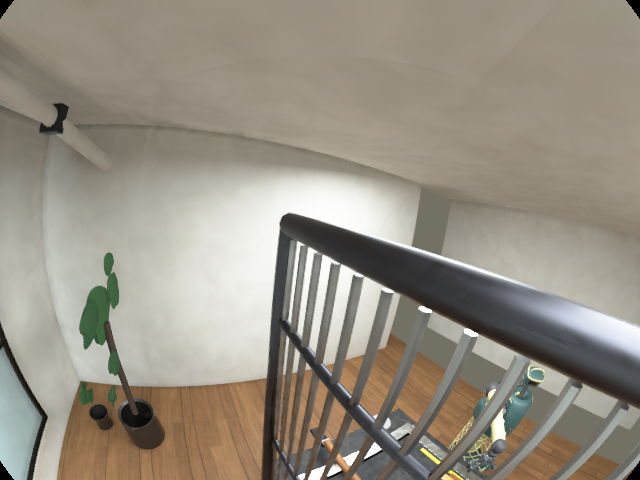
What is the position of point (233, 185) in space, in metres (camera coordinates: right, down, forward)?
(-0.850, -0.535, 2.155)

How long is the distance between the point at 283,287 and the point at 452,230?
16.401ft

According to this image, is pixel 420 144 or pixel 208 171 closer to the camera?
pixel 420 144

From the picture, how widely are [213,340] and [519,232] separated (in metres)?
5.129

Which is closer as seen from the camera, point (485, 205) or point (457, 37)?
point (457, 37)

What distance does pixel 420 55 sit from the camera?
0.564 m

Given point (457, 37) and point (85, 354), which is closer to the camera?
point (457, 37)

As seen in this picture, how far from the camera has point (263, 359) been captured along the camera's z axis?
273.7 centimetres

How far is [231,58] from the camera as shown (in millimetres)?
713

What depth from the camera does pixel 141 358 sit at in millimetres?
1923

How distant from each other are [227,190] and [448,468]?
2370 mm

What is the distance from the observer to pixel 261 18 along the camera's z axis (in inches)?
18.69

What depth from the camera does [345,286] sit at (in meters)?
3.131

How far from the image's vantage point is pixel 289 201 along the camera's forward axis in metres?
2.485

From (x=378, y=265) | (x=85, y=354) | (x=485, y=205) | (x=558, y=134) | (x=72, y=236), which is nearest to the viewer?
(x=378, y=265)

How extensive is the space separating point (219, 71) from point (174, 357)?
2814 millimetres

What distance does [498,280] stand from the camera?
5.56 inches

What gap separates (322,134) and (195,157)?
3.956 ft

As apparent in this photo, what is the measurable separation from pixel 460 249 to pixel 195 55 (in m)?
5.159

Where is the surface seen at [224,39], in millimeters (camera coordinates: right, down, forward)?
(-343, -720, 574)

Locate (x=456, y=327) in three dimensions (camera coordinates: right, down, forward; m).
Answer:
(2.949, 1.890, 4.230)

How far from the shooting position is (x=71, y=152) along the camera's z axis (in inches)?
47.49

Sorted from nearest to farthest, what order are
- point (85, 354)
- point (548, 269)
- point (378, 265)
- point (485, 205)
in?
point (378, 265) → point (85, 354) → point (548, 269) → point (485, 205)
